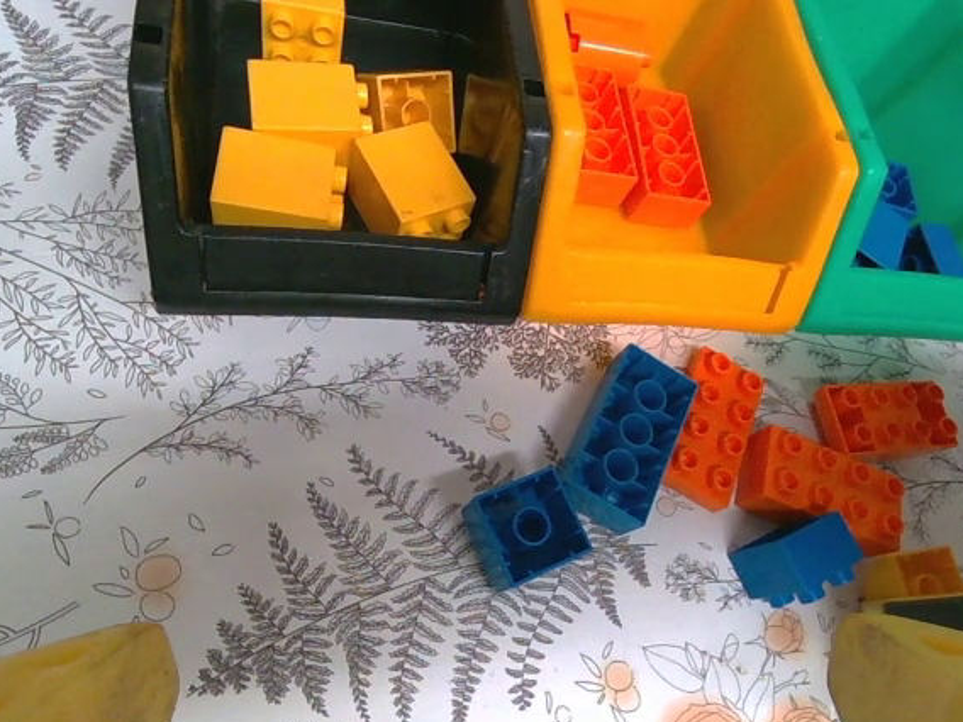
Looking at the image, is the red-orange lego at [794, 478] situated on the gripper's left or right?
right
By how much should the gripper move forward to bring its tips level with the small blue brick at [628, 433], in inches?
5.9 in
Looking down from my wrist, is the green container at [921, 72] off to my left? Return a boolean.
false
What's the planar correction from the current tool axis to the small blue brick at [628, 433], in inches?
2.0 in to the right and 1.8 in down
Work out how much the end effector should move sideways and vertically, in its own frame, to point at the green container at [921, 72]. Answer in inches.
8.6 in to the right and 3.2 in up
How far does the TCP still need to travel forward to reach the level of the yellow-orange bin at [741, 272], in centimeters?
18.3 cm
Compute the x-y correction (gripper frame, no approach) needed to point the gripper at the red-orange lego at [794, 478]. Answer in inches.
4.6 in to the right and 2.5 in down
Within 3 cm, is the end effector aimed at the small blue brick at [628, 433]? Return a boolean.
false
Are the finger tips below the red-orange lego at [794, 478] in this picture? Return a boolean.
true
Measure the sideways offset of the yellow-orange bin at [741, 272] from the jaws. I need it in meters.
0.095 m to the right
